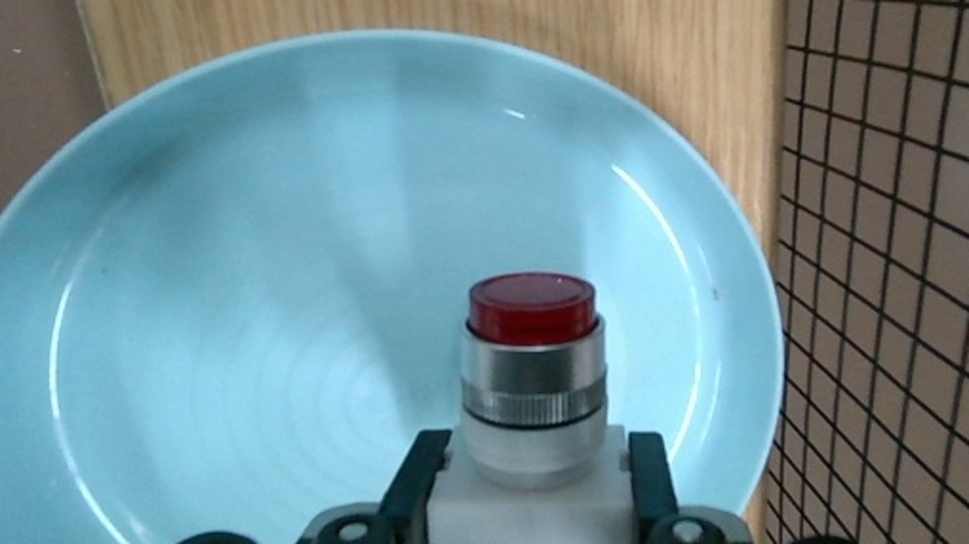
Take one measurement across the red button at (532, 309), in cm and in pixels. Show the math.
Real size ≈ 2.3 cm
Opposite edges: (471, 309), (594, 309)
Size in pixels = 594 − 471 = 123 px
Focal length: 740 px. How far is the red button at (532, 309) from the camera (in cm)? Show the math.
Distance = focal length × real size / size in pixels = 740 × 2.3 / 123 = 13.8 cm
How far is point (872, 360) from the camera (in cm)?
17.5
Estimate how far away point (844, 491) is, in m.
0.19
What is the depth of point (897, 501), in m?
0.17
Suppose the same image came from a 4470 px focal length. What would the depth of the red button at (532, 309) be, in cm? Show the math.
Distance = focal length × real size / size in pixels = 4470 × 2.3 / 123 = 83.6 cm
